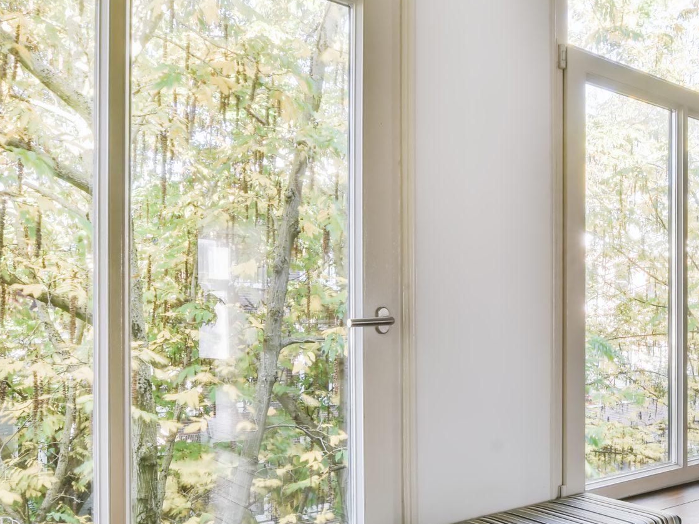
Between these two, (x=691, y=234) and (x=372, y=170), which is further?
(x=691, y=234)

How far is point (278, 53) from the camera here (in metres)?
1.92

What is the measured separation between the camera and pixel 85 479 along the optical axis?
1619mm

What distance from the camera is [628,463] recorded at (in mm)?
2379

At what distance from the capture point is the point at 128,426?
1.63 meters

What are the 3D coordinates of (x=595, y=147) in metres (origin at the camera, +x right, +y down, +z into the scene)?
(0.86, -0.40, 2.38)

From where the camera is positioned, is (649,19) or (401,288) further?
(649,19)

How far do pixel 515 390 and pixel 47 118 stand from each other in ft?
4.41

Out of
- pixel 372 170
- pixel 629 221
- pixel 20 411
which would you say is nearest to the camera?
pixel 20 411

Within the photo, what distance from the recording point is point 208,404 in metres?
1.75

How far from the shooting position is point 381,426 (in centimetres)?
187

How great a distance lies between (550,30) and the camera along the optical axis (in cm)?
226

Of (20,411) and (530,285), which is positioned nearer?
(20,411)

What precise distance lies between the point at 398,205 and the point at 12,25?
89 cm

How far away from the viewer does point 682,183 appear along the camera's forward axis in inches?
102

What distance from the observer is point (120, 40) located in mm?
1720

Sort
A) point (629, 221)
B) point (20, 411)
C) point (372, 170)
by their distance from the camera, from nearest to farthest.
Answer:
point (20, 411)
point (372, 170)
point (629, 221)

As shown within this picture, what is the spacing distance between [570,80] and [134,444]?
1.67 meters

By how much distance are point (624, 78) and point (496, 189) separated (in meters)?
0.75

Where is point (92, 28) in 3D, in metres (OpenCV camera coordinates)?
(-0.51, -0.48, 1.72)

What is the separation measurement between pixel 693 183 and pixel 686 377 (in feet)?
2.57

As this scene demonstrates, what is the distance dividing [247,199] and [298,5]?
52 centimetres

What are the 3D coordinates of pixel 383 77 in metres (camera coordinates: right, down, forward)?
(0.11, -0.48, 1.98)
